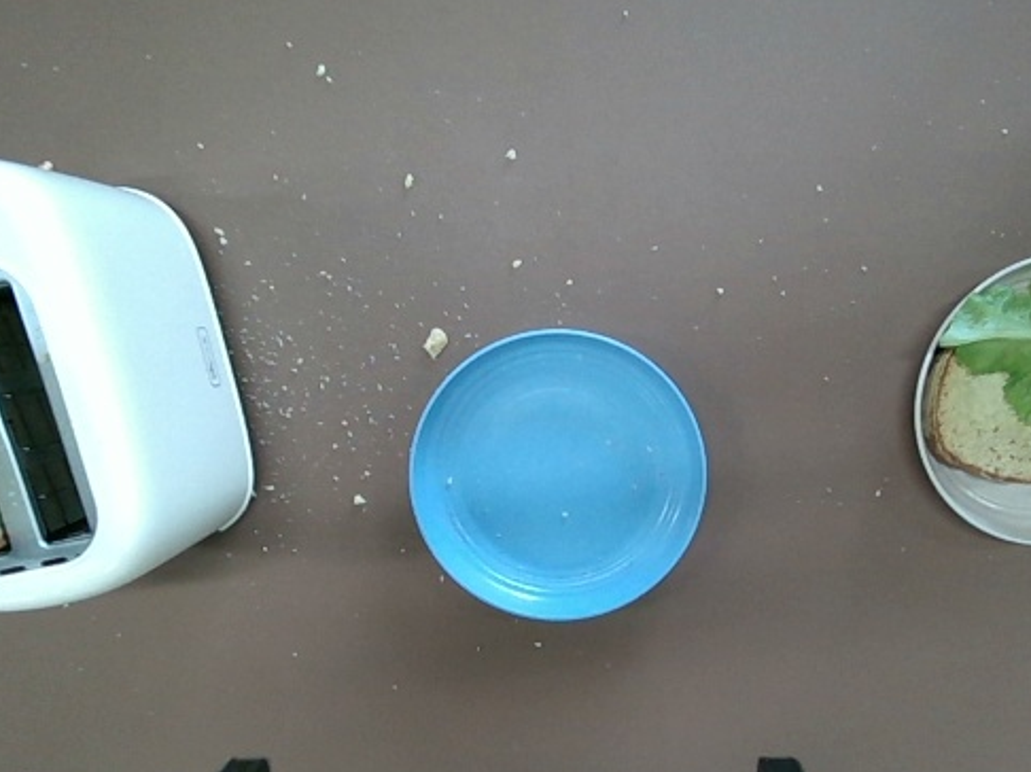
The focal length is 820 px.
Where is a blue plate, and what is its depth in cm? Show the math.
Pixel: (558, 465)
Opposite edges: (410, 475), (705, 475)
Size in pixels = 705 - 410 = 295 px
Actual size ≈ 19.7 cm
Distance from the camera = focal length × actual size / size in pixels = 820 × 19.7 / 295 = 54.8 cm
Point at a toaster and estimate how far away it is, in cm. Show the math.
Pixel: (60, 285)
Opposite edges: (27, 168), (103, 592)
Size in pixels = √((103 - 27)² + (592 - 168)²) = 431 px
Actual size ≈ 21.0 cm
Distance from the camera = focal length × actual size / size in pixels = 820 × 21.0 / 431 = 40.0 cm
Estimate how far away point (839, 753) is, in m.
0.61
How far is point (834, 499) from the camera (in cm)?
57.6
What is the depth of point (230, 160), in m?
0.53
